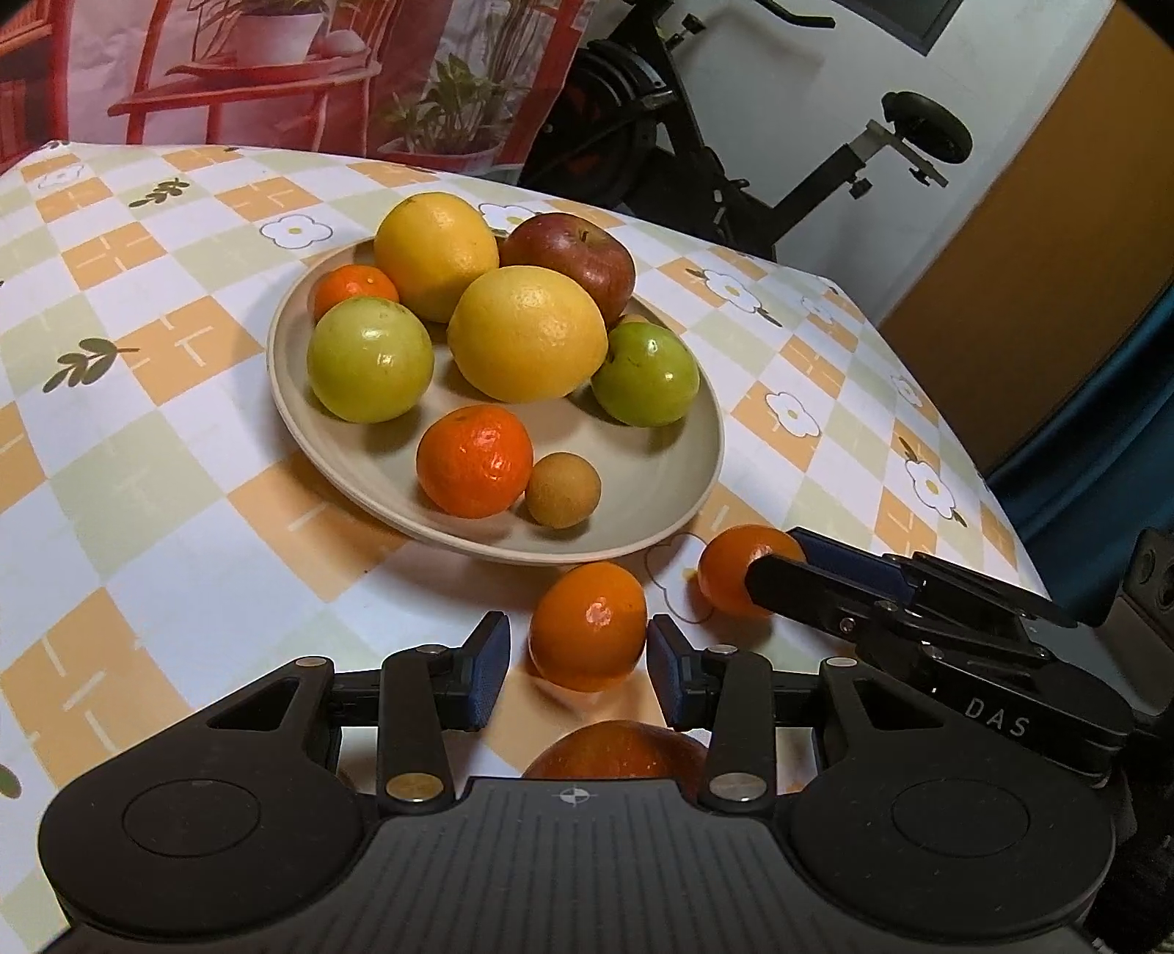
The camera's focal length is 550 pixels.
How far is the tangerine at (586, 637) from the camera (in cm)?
15.5
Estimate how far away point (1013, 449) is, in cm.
69.9
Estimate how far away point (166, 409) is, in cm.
16.8
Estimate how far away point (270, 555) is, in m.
0.157
